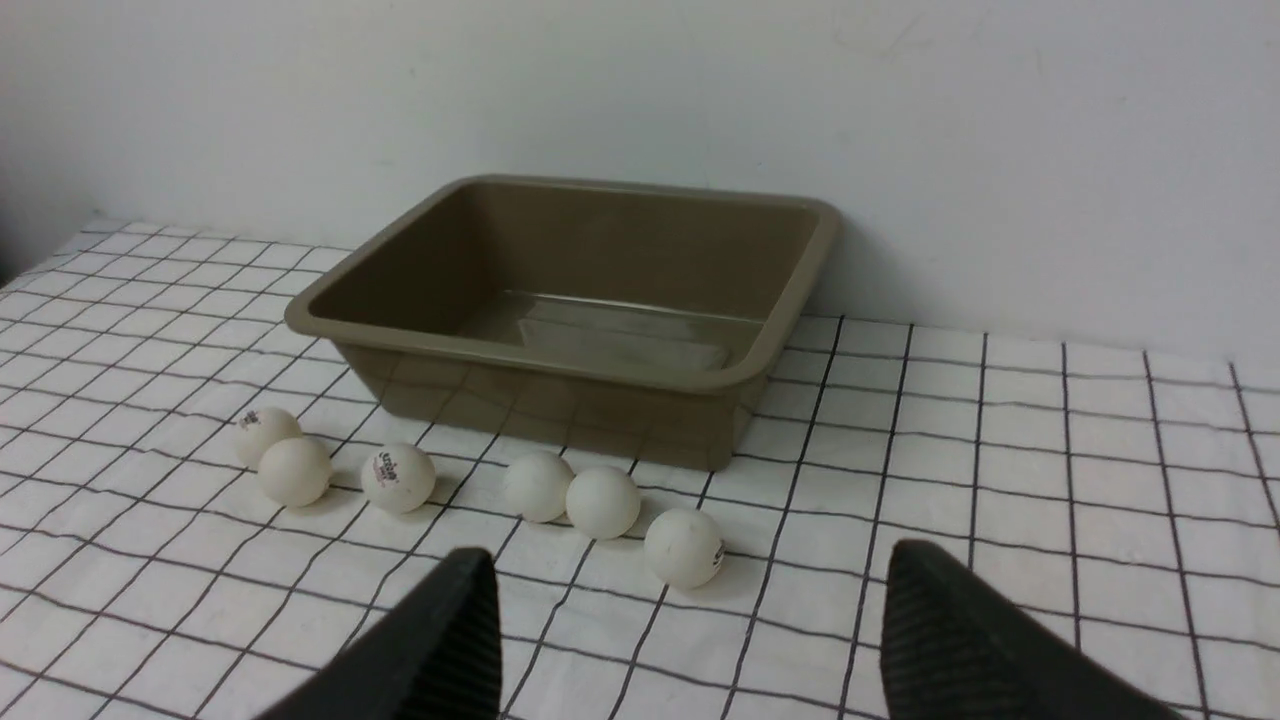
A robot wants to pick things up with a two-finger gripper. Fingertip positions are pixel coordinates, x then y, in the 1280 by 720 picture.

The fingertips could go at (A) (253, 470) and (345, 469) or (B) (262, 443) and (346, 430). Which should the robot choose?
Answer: A

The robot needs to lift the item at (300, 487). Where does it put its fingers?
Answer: [[238, 475], [356, 472]]

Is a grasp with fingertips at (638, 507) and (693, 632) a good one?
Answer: No

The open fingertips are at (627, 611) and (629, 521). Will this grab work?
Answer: No

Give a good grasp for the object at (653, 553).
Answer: [[623, 564], [746, 556]]

